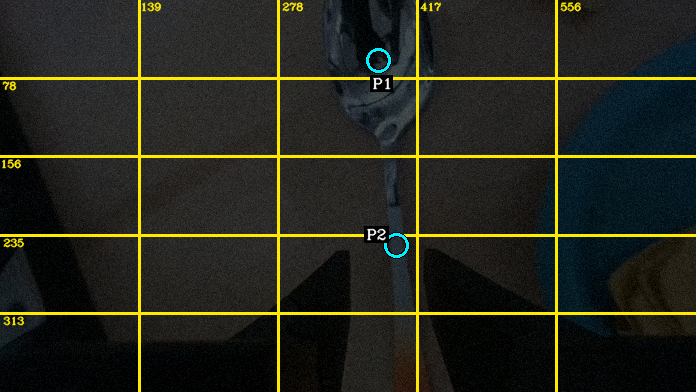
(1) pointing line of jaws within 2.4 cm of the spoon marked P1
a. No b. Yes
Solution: a
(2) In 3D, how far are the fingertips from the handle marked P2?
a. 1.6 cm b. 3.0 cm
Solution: b
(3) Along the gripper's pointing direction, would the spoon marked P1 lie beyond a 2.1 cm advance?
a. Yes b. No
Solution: a
